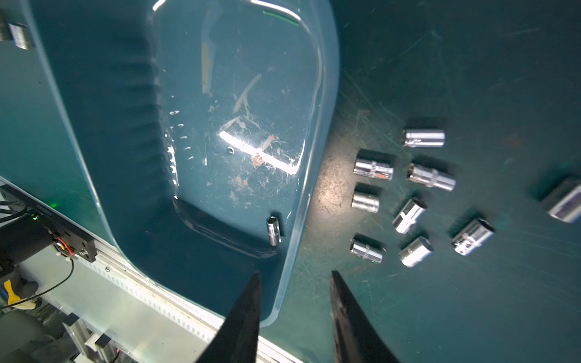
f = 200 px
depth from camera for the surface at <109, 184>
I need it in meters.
0.173 meters

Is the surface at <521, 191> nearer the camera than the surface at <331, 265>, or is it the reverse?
The surface at <521, 191>

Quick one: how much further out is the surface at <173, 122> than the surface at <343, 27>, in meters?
0.065 meters

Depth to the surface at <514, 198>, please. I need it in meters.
0.131 meters

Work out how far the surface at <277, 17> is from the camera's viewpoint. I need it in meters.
0.129 meters

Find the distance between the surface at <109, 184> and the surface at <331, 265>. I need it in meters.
0.213 meters

